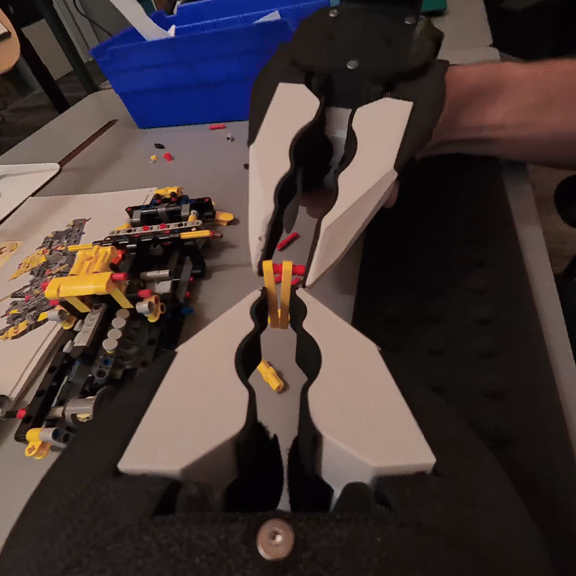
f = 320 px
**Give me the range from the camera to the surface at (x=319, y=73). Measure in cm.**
Looks like 17.3 cm.

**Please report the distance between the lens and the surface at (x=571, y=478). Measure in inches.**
4.7 in.

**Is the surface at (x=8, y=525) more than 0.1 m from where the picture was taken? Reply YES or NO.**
YES.

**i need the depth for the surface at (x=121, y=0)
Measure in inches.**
Somewhere near 15.4 in.

